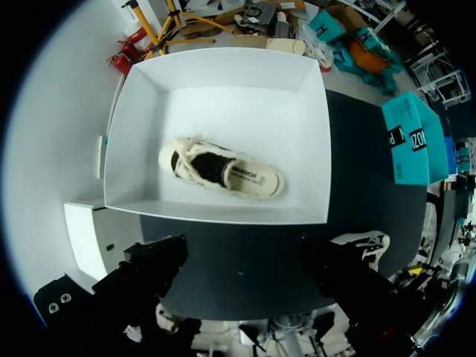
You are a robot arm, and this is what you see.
Could you estimate how far the shoe at (194, 160) is from the camera? Use centimetres. Roughly is fine.
28
I'd like to know the width of the shoe at (194, 160). Use centimetres. Roughly is fine.
7
